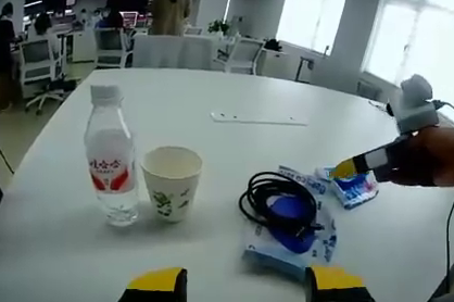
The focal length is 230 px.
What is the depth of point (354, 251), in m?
0.300
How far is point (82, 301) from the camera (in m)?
0.159
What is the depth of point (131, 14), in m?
2.400
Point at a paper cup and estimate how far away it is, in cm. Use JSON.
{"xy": [171, 166], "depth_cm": 28.0}
